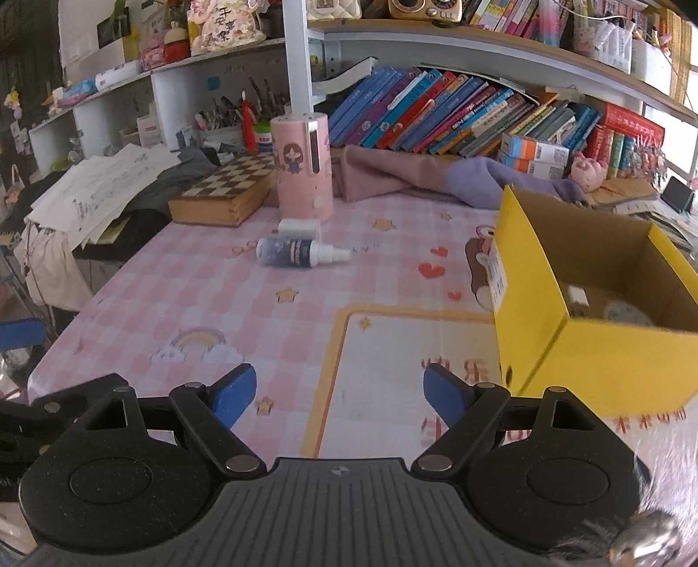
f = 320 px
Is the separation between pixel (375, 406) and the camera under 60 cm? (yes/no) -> yes
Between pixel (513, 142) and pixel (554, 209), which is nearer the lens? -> pixel (554, 209)
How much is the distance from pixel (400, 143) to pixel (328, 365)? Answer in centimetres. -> 54.7
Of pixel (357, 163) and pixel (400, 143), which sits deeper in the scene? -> pixel (400, 143)
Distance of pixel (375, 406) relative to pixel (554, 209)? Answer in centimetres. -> 29.9
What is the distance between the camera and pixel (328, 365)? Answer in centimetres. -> 29.1
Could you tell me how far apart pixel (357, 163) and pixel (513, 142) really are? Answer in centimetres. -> 31.7
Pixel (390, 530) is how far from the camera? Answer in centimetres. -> 3.8
